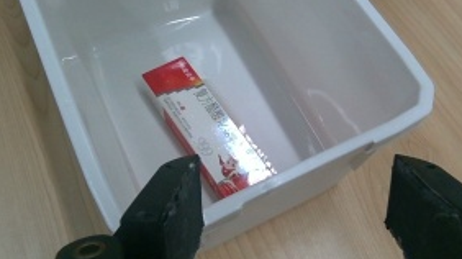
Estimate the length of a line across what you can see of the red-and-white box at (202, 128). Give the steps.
Real span ≈ 4.0 cm
Edges: (183, 142), (225, 113)
Span in the image = √((225 − 183)² + (142 − 113)²) = 51 px
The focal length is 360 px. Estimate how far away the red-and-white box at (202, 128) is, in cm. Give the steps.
Distance from the camera = focal length × real span ÷ span in the image = 360 × 4.0 ÷ 51 = 28.2 cm
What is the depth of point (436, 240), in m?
0.078
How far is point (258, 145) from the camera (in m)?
0.307
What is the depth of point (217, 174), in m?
0.266
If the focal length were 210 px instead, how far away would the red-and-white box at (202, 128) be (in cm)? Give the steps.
Distance from the camera = focal length × real span ÷ span in the image = 210 × 4.0 ÷ 51 = 16.5 cm
